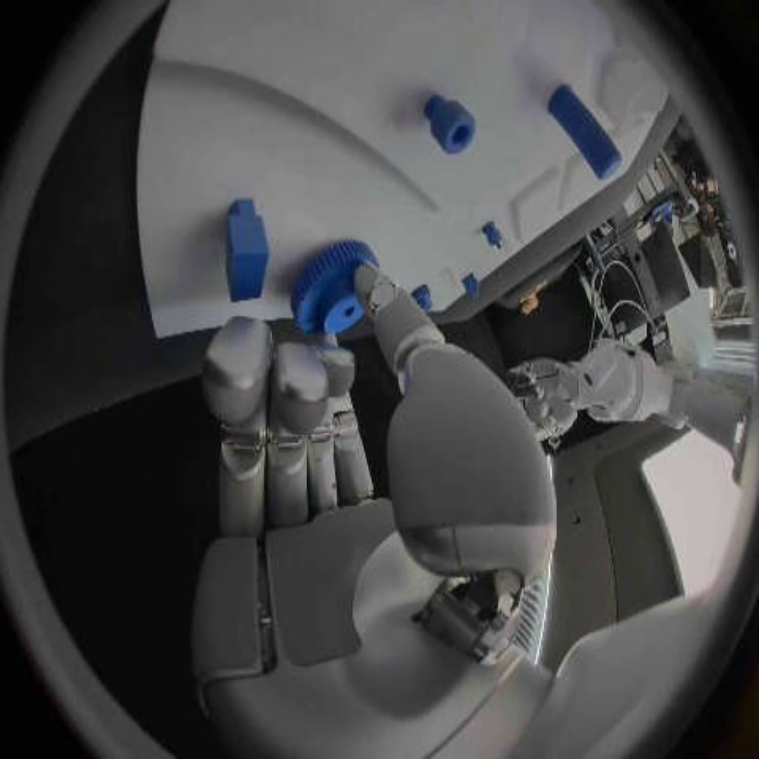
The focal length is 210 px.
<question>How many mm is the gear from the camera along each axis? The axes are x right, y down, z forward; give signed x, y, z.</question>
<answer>(-27, -45, 127)</answer>
